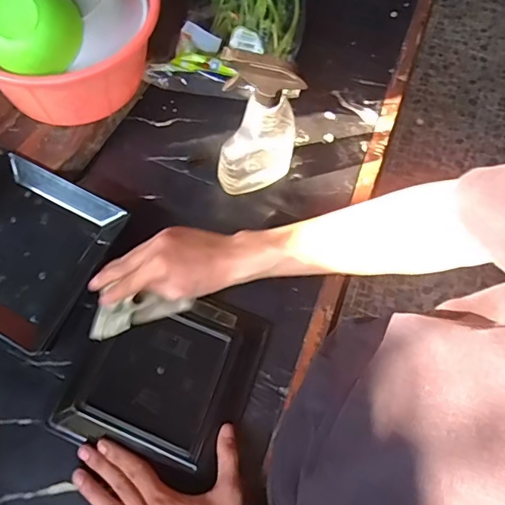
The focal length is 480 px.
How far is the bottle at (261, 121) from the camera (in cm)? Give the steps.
Endpoints: (253, 52), (248, 193)
Real size ~ 16.8 cm
Size in pixels = sqrt((253 - 248)**2 + (193 - 52)**2) = 141 px
Depth = focal length * real size / size in pixels = 480 * 16.8 / 141 = 57.2 cm
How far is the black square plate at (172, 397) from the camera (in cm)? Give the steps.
Endpoints: (252, 314), (177, 489)
Real size ~ 21.0 cm
Size in pixels = sqrt((252 - 177)**2 + (489 - 314)**2) = 190 px
Depth = focal length * real size / size in pixels = 480 * 21.0 / 190 = 53.1 cm
